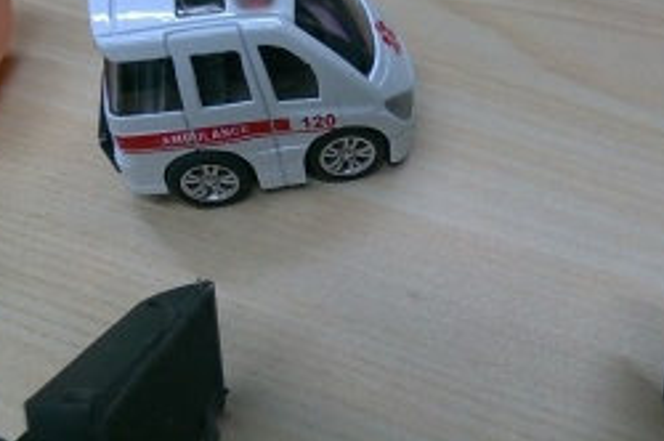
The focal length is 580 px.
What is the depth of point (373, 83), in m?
0.109
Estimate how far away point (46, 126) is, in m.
0.135
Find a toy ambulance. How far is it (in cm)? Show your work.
Position in the image: (261, 70)
Edges: (104, 82), (413, 82)
Size in the image = 413 − 104 = 309 px
Actual size ≈ 5.7 cm
Distance from the camera = focal length × actual size / size in the image = 580 × 5.7 / 309 = 10.7 cm
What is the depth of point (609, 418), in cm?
10.1
